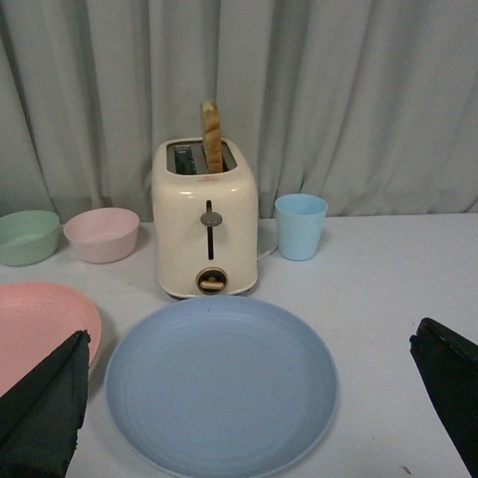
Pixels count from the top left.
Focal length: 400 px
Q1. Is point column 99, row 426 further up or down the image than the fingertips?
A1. down

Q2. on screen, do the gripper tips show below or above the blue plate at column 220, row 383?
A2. above

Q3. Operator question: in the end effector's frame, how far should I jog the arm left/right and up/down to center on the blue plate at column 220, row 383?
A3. right 0.9 centimeters and down 25.5 centimeters

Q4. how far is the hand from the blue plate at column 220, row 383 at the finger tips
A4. 32.5 centimeters

